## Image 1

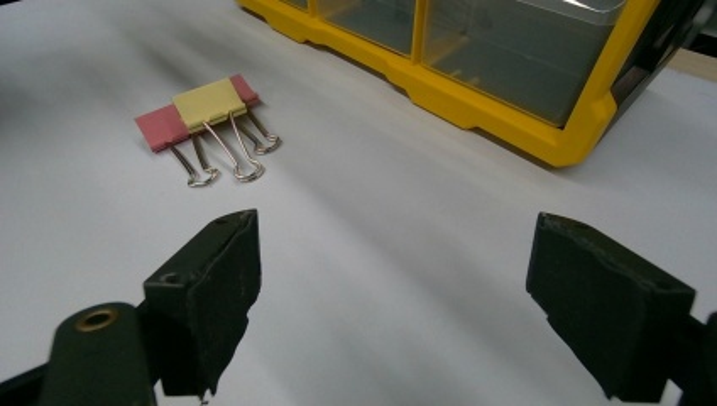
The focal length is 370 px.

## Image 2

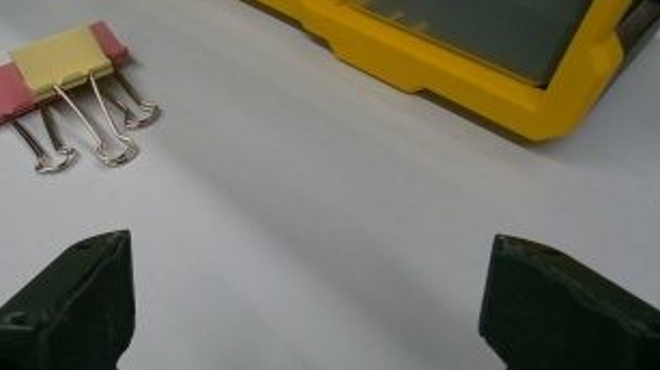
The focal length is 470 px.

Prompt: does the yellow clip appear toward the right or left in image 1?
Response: left

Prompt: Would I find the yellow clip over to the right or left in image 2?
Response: left

